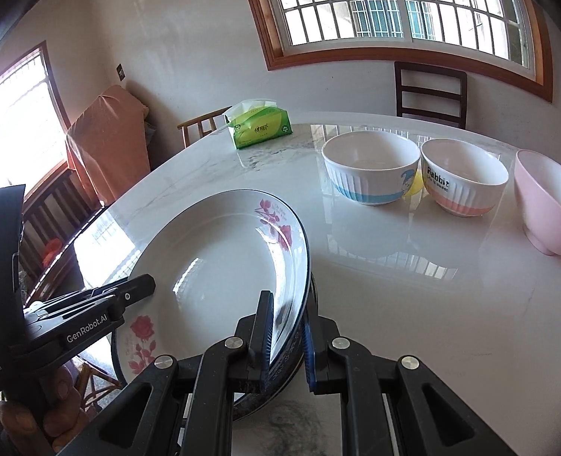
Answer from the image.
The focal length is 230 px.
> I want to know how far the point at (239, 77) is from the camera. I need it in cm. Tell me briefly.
Looks like 119.6 centimetres.
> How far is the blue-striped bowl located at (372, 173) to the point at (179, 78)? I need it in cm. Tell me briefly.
It comes to 185.9 centimetres.
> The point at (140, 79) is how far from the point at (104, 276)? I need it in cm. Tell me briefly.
It comes to 229.2 centimetres.
